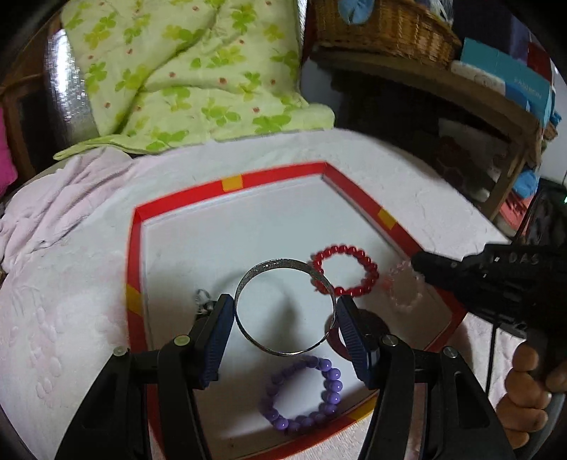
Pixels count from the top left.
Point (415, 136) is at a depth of 631 millimetres.
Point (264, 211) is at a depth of 248 millimetres.
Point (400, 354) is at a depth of 66 millimetres.
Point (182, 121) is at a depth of 459 millimetres.
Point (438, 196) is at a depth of 323 millimetres.
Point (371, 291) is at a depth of 183 millimetres.
